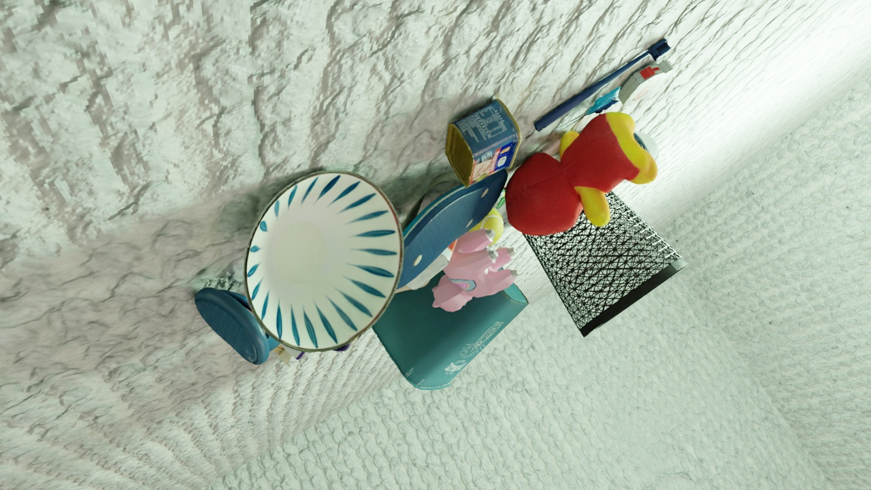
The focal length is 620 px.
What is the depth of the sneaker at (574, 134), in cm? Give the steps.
Edge pixels: (559, 154), (655, 162)
Actual span across the line of sight ≈ 15.2 cm
Apparent span = √((655 - 559)² + (162 - 154)²) = 96 px
Distance = focal length · actual span / apparent span = 620 · 15.2 / 96 = 98.2 cm
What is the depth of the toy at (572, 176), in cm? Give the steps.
Edge pixels: (511, 226), (646, 149)
Actual span across the line of sight ≈ 21.2 cm
Apparent span = √((646 - 511)² + (226 - 149)²) = 155 px
Distance = focal length · actual span / apparent span = 620 · 21.2 / 155 = 84.8 cm
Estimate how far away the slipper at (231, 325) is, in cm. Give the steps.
Edge pixels: (199, 290), (267, 359)
Actual span across the line of sight ≈ 11.1 cm
Apparent span = √((267 - 199)² + (359 - 290)²) = 97 px
Distance = focal length · actual span / apparent span = 620 · 11.1 / 97 = 70.9 cm
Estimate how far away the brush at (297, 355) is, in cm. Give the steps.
Edge pixels: (274, 352), (430, 279)
Actual span across the line of sight ≈ 26.3 cm
Apparent span = √((430 - 274)² + (352 - 279)²) = 172 px
Distance = focal length · actual span / apparent span = 620 · 26.3 / 172 = 94.8 cm
